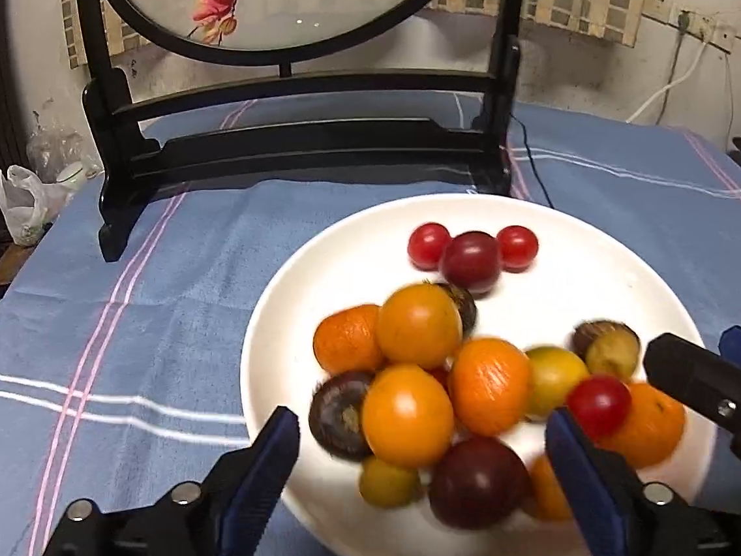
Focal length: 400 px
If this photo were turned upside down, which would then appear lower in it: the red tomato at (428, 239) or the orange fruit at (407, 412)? the red tomato
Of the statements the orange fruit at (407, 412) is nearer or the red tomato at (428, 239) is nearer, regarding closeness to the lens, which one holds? the orange fruit is nearer
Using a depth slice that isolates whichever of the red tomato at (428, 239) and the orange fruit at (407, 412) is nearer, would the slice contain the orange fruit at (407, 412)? yes
